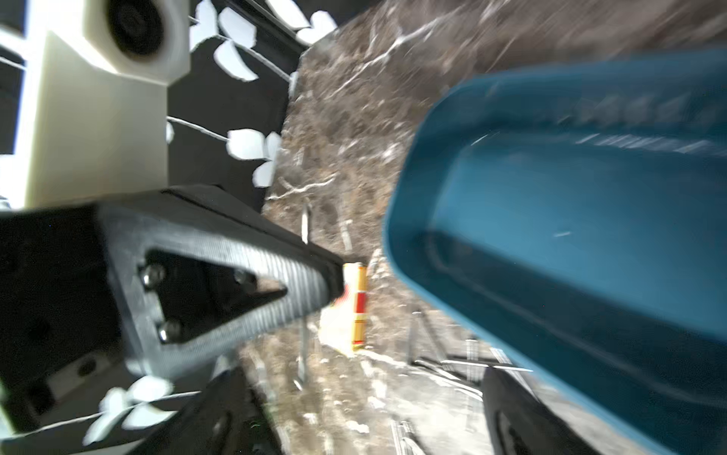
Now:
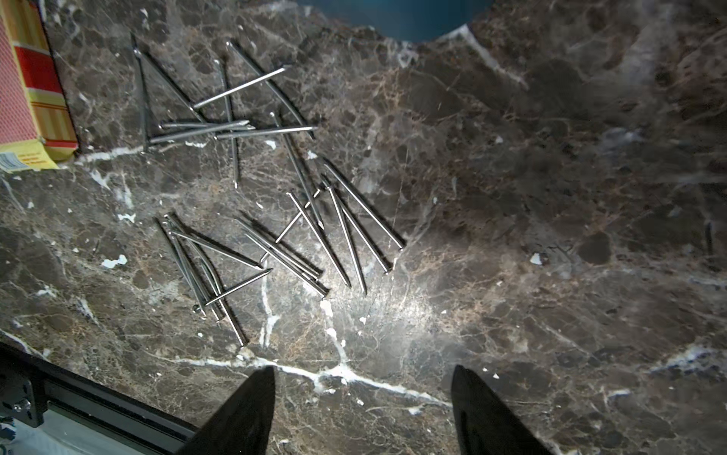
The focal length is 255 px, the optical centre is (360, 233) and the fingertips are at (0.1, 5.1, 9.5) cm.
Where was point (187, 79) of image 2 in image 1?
[443, 337]
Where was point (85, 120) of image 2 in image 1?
[370, 330]
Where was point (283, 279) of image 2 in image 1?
out of view
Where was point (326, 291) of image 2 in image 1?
out of view
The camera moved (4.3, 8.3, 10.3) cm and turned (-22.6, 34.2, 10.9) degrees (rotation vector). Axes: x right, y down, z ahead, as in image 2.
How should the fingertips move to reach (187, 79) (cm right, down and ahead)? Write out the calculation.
In image 1: (443, 337)
Lens distortion: small, but non-square pixels can throw off triangulation
Depth by eye ≈ 17.1 cm
Right of the camera ≈ -11.6 cm
Down from the camera ≈ -9.7 cm
From the fingertips = (right, down, depth) - fingertips = (-11.6, -9.7, 17.1) - (0.1, 5.1, 9.5) = (-11.7, -14.8, 7.6) cm
Between the fingers? no
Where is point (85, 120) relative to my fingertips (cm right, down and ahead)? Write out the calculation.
In image 1: (370, 330)
Lens distortion: small
With the camera's turn undone = (370, 330) rotated by (22.6, -34.2, -10.9) degrees = (217, 241)
Shift in x = 217 - 85 = 132 px
Pixels from centre = 217 - 360 = -143 px
Depth = (focal length * move right - pixels from centre * move ahead) / shift = (255 * 4.3 - (-143) * 10.3) / 132 = (1096.5 - (-1472.9)) / 132 = 2569.4 / 132 = 19.5 cm
Right of the camera ≈ -21.1 cm
Down from the camera ≈ -8.1 cm
From the fingertips = (right, down, depth) - fingertips = (-21.1, -8.1, 19.5) - (0.1, 5.1, 9.5) = (-21.2, -13.2, 10.0) cm
Between the fingers? no
